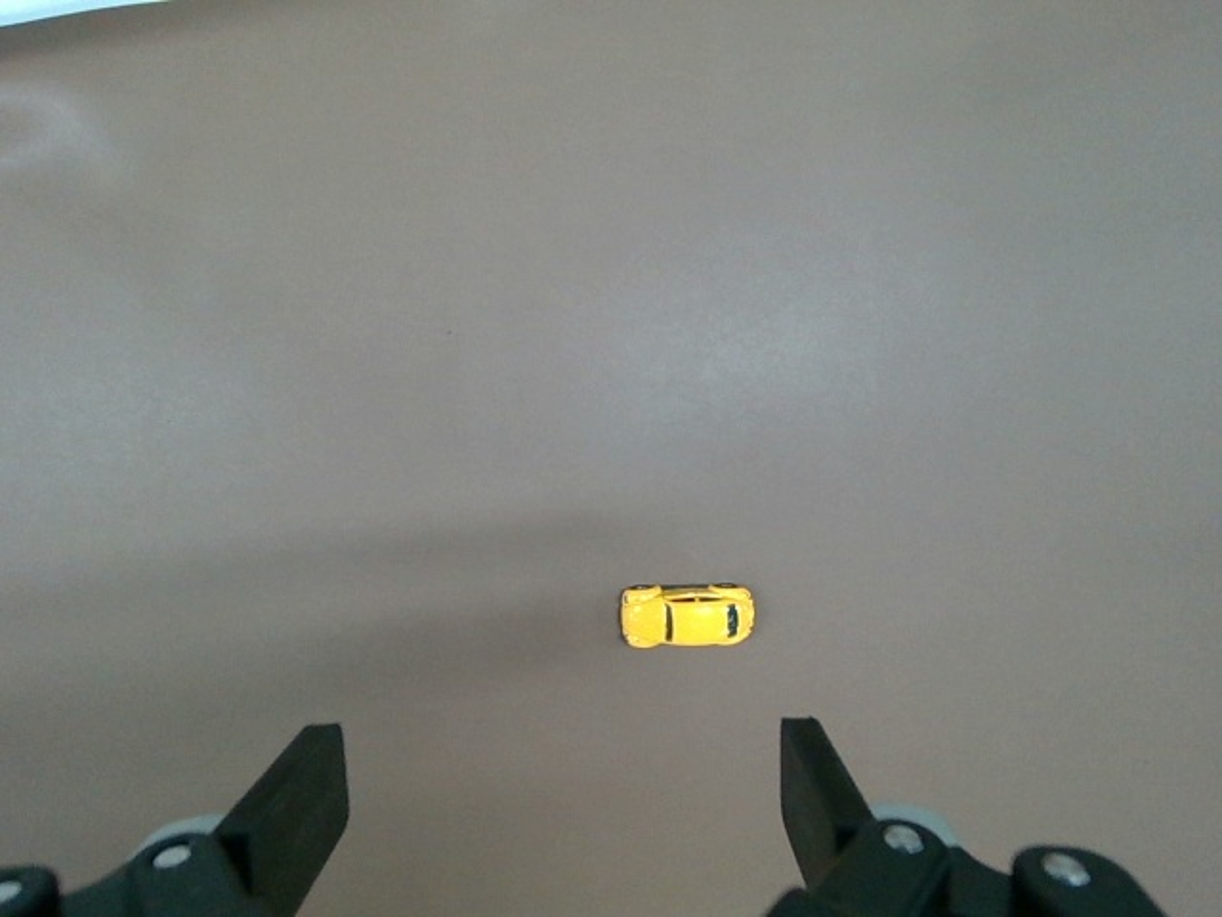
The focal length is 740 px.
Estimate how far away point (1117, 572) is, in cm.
59.6
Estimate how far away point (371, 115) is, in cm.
59.8
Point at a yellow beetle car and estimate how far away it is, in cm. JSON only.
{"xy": [680, 616], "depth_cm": 57.3}
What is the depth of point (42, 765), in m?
0.634
